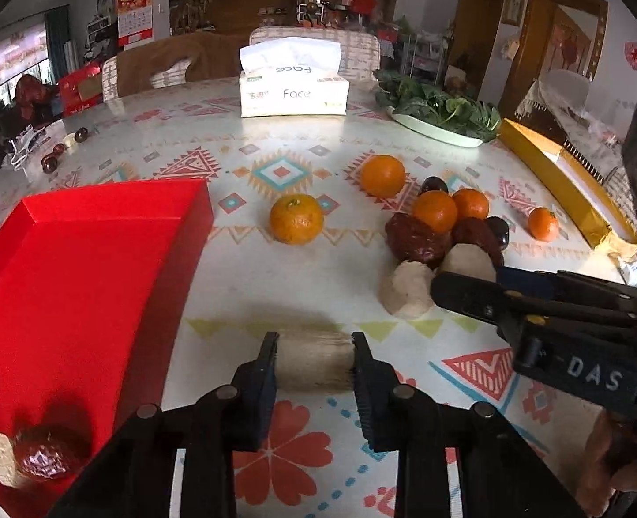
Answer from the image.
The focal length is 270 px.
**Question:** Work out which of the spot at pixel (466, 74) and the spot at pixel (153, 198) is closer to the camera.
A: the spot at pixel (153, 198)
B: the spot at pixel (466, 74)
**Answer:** A

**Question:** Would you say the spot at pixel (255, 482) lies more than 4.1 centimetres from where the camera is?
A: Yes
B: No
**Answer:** A

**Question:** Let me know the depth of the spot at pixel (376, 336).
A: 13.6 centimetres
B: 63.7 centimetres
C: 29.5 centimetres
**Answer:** A

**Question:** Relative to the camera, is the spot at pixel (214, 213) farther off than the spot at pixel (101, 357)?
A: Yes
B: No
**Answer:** A

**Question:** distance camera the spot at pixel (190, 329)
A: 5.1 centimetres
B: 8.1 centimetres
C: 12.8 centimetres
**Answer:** C

